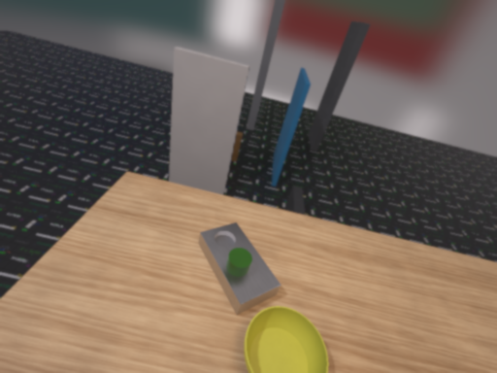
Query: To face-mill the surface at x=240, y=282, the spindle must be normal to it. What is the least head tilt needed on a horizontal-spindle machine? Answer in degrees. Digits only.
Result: 90
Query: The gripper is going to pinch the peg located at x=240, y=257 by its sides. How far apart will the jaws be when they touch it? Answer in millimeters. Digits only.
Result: 25
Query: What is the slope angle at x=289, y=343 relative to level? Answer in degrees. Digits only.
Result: 0
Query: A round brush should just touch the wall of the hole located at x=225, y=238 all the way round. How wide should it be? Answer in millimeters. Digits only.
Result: 25
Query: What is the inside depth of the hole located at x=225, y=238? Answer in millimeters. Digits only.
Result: 7
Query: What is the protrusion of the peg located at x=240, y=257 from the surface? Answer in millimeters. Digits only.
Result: 15
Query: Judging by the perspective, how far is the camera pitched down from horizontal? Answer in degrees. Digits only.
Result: 35
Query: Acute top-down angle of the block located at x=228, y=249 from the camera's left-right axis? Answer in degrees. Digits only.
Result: 58
